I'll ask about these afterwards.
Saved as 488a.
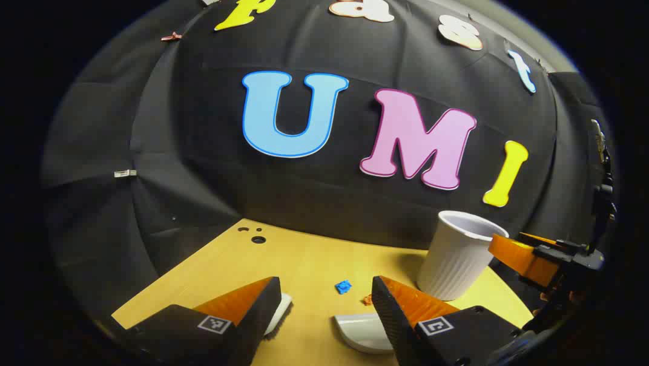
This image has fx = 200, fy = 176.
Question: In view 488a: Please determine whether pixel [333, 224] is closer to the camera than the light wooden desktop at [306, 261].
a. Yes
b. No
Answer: b

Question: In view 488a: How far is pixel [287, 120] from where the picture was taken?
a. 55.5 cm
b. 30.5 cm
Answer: a

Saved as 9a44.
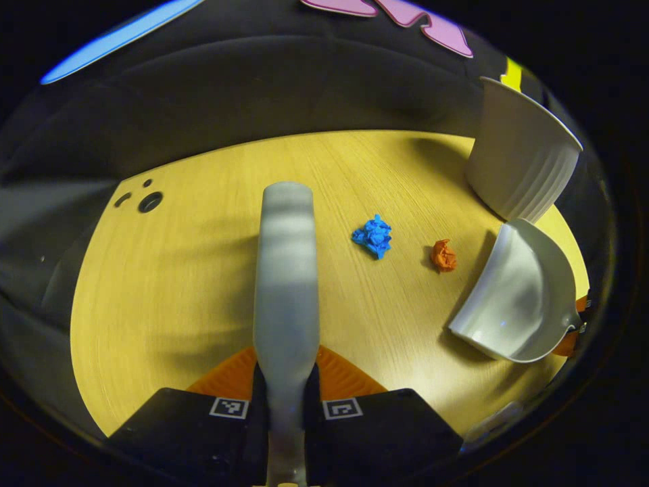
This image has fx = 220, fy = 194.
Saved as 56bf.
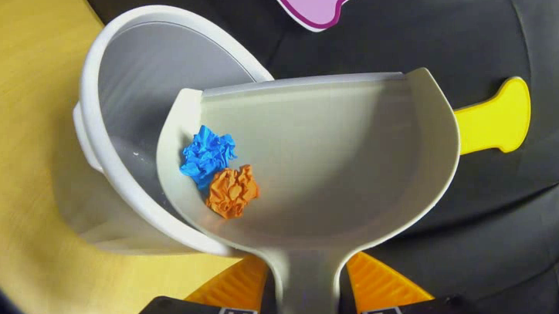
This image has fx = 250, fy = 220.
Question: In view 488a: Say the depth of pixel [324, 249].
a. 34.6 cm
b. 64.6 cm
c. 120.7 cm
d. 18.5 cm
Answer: b

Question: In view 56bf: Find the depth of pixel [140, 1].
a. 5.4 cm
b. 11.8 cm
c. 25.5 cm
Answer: c

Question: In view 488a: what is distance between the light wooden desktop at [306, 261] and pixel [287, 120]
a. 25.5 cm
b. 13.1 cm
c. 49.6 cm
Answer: c

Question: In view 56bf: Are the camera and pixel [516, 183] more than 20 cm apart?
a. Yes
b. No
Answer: a

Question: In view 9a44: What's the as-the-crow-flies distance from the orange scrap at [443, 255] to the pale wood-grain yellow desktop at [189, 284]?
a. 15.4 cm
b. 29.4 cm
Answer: b

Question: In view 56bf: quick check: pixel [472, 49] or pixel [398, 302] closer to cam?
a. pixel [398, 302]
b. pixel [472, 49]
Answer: a

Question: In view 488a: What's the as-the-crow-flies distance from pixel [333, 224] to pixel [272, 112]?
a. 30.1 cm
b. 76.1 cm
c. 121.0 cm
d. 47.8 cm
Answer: d

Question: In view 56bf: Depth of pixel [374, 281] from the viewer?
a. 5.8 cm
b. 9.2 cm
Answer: b

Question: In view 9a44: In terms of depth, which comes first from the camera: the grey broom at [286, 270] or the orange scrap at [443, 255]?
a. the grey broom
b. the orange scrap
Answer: a

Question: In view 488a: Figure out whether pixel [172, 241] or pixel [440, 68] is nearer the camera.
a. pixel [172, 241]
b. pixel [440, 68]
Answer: b

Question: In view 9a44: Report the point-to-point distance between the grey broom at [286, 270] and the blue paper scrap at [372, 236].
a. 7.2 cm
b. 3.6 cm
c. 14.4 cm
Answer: c

